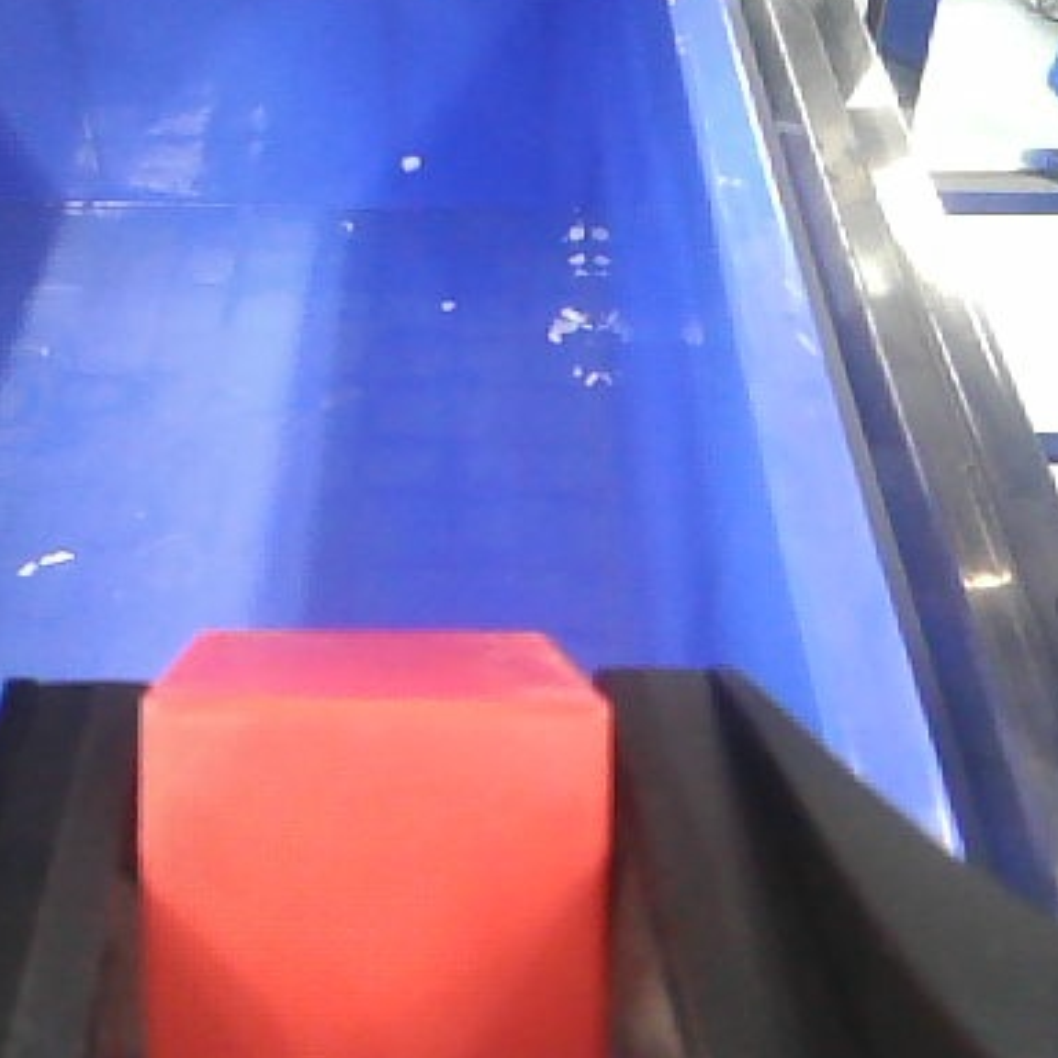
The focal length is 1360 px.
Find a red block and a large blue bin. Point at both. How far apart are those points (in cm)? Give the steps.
Red block: at (378, 814), depth ≈ 9.4 cm
Large blue bin: at (97, 249), depth ≈ 61.4 cm
Offset in the image plane ≈ 15.6 cm
Depth offset = 61.4 - 9.4 = 52.0 cm
Distance = √(offset in the image plane² + depth offset²) = √(15.6² + 52.0²) = 54.3 cm
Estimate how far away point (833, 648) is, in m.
0.24
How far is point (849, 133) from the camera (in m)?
0.65
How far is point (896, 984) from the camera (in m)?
0.07
